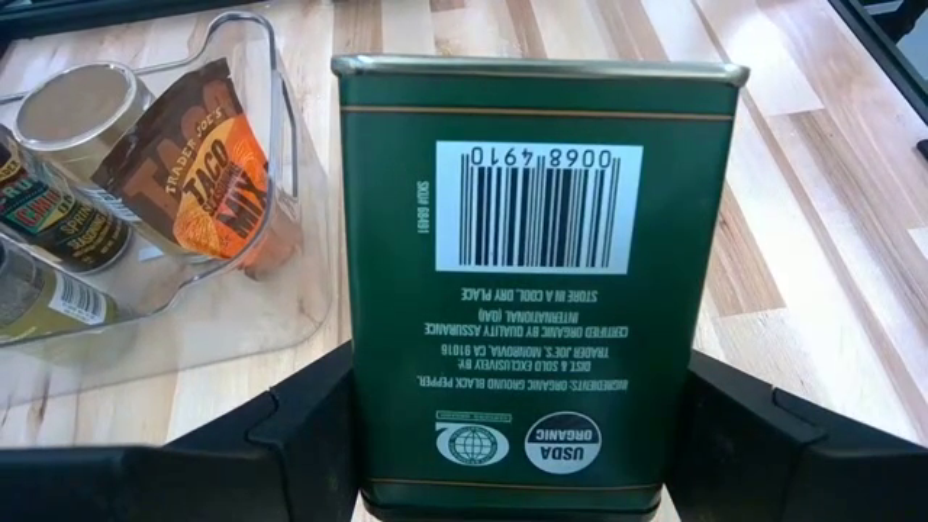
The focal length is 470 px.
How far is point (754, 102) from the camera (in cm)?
33.1
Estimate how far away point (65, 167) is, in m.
0.216
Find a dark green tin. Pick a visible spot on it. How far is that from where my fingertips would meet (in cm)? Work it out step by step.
Where the fingertips would meet: at (510, 347), depth ≈ 11.0 cm
Dark green tin: at (529, 276), depth ≈ 7.1 cm
Ahead = object depth - fingertip depth = 7.1 - 11.0 = -3.9 cm
Right of the fingertips ≈ -0.1 cm
Down from the fingertips ≈ -1.7 cm
Straight-line distance = √(ahead² + right² + down²) = √((-3.9)² + (-0.1)² + (-1.7)²) = 4.3 cm
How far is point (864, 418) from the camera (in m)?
0.231
